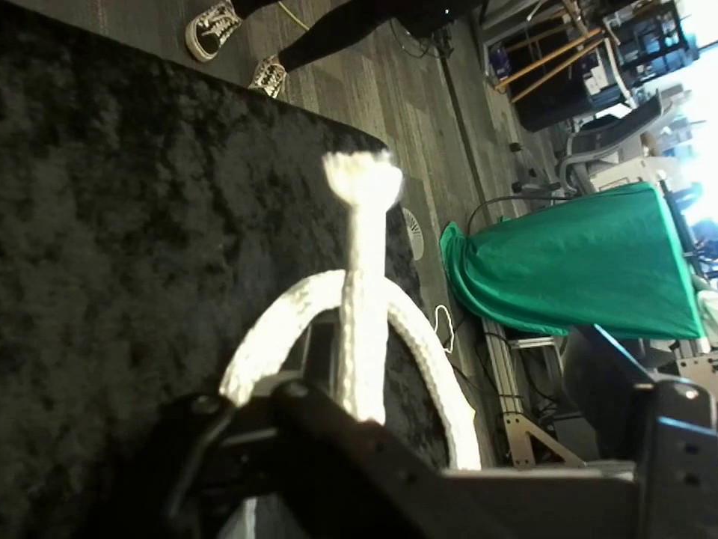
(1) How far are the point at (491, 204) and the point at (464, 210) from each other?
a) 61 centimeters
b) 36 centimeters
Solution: b
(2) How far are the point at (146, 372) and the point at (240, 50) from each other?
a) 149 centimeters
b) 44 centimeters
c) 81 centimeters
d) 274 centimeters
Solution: a
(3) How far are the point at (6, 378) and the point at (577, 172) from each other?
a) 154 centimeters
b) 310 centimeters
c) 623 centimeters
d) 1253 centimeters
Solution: b
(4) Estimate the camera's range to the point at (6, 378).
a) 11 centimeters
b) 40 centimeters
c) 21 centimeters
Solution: a
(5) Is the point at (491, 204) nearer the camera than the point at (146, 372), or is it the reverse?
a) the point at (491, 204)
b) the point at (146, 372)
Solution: b
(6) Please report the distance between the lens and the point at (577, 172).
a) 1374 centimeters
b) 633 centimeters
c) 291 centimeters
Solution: c
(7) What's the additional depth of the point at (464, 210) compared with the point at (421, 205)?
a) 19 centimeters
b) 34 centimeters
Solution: b
